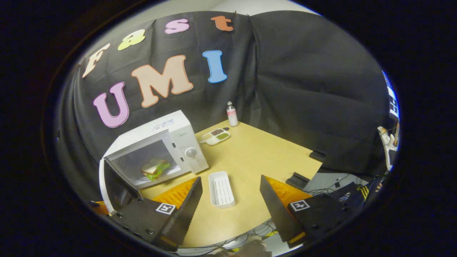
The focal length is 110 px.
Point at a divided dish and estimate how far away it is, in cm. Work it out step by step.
Position in the image: (215, 136)
Edges: (202, 142), (227, 131)
Span in the image = sqrt((227 - 202)^2 + (142 - 131)^2) = 27 px
Physical span ≈ 17.7 cm
Depth = focal length * physical span / span in the image = 110 * 17.7 / 27 = 72.1 cm
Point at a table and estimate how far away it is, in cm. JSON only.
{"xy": [264, 149], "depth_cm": 53.3}
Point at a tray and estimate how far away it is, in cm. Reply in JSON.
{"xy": [221, 184], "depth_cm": 38.1}
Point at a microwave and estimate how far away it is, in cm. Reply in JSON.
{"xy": [157, 149], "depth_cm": 59.9}
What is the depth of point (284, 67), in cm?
68.3
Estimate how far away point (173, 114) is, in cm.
54.7
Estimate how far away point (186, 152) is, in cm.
39.6
